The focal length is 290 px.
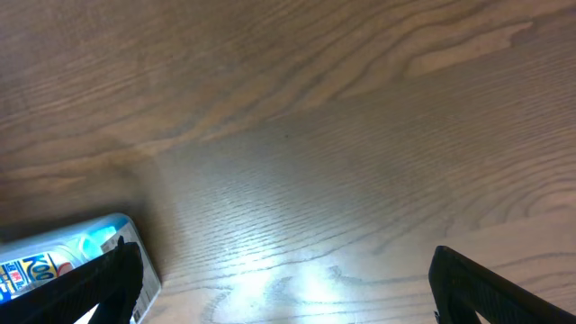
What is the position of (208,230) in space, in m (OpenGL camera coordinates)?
(-0.088, -0.080, -0.334)

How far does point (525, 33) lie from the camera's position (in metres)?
0.272

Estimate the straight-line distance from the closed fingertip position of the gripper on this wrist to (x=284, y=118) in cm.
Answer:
22.1

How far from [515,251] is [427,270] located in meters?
0.097

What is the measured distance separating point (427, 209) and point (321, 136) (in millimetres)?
140

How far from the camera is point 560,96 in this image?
282mm

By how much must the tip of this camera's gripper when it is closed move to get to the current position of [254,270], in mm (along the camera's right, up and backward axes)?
(-36, -94, -247)

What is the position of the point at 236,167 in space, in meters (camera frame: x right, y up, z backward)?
(-0.053, -0.008, -0.316)

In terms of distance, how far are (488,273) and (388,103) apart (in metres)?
0.240

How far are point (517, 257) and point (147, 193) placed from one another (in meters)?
0.420

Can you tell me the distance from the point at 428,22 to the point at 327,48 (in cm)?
9.8

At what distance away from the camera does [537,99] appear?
0.284 metres

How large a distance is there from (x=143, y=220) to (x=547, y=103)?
44.3 centimetres

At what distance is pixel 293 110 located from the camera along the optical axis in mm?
299

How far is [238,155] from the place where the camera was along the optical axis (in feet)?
1.026

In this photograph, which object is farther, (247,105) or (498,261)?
(498,261)

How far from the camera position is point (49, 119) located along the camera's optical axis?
31.6 centimetres

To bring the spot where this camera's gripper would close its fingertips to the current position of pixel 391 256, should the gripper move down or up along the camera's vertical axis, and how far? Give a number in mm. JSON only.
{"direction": "down", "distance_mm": 74}

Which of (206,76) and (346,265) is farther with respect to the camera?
(346,265)

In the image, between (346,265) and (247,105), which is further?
(346,265)

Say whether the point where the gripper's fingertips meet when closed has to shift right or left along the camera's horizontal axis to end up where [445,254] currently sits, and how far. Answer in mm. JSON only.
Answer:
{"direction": "right", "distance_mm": 49}

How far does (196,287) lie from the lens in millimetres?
352

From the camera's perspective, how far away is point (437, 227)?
319 mm

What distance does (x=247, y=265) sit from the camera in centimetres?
34.1

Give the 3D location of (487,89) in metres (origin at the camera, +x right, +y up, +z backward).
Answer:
(0.199, 0.070, -0.285)
